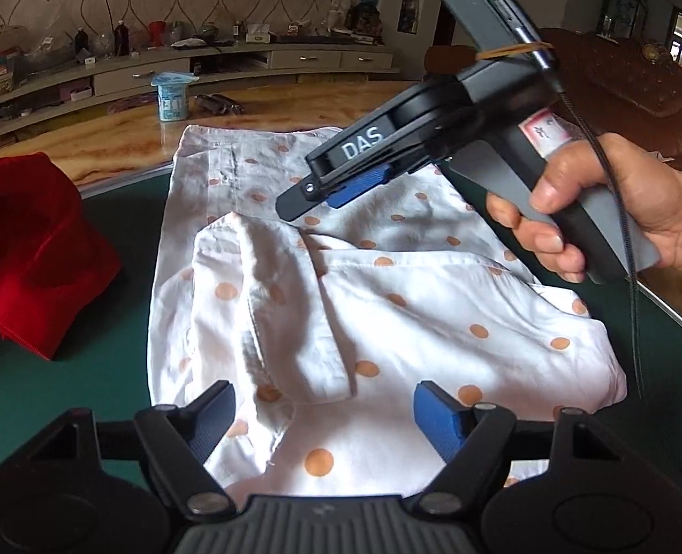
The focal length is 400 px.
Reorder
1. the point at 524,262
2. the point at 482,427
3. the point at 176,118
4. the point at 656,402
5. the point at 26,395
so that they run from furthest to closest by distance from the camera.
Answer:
the point at 176,118 → the point at 524,262 → the point at 656,402 → the point at 26,395 → the point at 482,427

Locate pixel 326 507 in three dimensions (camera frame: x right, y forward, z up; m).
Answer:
(-0.002, 0.059, -0.038)

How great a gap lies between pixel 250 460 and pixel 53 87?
1.903 meters

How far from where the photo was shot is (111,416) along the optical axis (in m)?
0.173

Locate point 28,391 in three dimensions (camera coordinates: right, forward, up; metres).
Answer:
(-0.177, 0.169, -0.063)

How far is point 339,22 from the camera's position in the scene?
224.2 cm

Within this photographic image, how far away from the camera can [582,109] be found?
5.125 ft

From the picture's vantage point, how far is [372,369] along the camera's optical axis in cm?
20.2

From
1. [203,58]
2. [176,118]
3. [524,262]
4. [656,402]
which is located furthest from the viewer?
[203,58]

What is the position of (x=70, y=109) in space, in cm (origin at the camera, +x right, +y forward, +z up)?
(-114.8, 131.4, 73.4)

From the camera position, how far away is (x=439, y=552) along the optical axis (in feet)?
0.156

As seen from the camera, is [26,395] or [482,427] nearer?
[482,427]

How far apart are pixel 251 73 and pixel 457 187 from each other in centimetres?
173.9

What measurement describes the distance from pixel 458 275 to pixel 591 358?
0.107 m

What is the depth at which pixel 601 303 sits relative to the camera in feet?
1.030

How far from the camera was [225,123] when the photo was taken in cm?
53.1

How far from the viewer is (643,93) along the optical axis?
1.388m

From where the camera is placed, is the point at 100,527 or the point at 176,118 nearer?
the point at 100,527

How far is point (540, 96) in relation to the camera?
160mm

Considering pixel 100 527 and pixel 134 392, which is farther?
pixel 134 392

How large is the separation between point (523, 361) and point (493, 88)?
6.02 inches

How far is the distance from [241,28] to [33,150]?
5.967ft

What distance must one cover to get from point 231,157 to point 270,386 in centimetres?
29.7
